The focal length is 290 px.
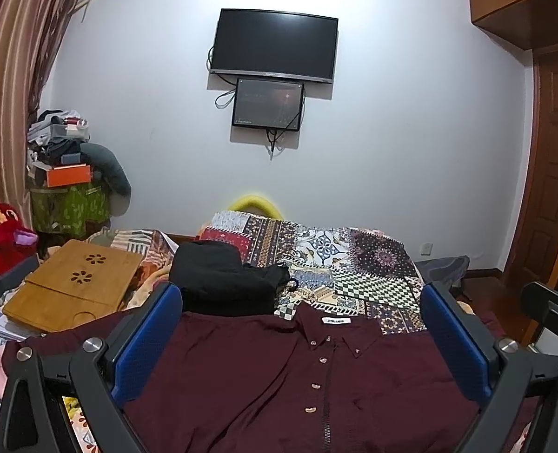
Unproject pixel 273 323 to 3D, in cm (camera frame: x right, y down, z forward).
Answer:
(-1.3, 19.1, 53.9)

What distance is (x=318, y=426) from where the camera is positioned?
0.260 metres

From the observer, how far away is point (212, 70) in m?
1.460

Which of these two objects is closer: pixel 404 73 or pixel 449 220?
pixel 404 73

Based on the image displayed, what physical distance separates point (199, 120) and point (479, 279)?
2.450m

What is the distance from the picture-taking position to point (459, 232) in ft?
6.121

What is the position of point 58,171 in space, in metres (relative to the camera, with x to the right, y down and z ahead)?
(-1.184, -0.261, 1.167)

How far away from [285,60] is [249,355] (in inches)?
60.45

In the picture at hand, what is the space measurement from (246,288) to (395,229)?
1541 millimetres

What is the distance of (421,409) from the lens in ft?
0.884

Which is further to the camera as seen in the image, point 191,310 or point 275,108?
point 275,108

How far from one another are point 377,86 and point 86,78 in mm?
2004

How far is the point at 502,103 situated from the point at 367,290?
202.0cm

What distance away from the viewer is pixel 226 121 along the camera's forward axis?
161.3 centimetres

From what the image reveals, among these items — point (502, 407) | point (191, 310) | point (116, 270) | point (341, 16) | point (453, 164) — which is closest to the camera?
point (502, 407)

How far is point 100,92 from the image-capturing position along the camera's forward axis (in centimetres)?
151.4

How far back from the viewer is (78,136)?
1.354 metres

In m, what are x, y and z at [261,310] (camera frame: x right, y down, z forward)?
(-0.040, 0.180, 0.592)

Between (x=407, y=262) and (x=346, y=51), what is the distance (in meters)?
1.307

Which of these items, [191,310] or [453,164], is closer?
[191,310]

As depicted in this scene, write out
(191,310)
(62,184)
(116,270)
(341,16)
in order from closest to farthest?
(191,310) → (116,270) → (62,184) → (341,16)

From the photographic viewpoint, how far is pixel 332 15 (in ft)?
4.583

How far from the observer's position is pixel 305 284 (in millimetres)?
711
